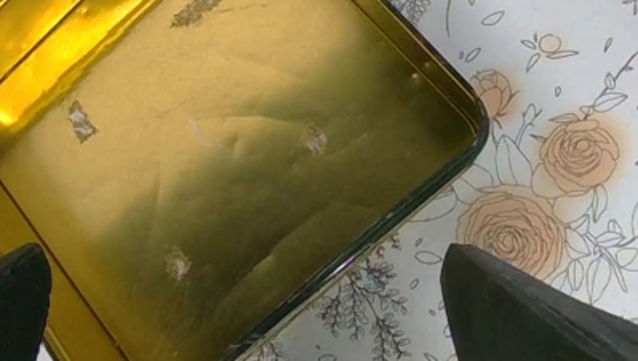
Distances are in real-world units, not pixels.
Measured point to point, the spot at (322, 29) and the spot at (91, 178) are 0.118 m apart.
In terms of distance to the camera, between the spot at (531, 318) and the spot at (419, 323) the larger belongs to the spot at (419, 323).
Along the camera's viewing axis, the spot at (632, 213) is 0.262 m out.
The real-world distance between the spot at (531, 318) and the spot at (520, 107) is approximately 0.178 m.
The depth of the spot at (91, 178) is 0.295 m.
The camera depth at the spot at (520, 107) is 0.273 m.
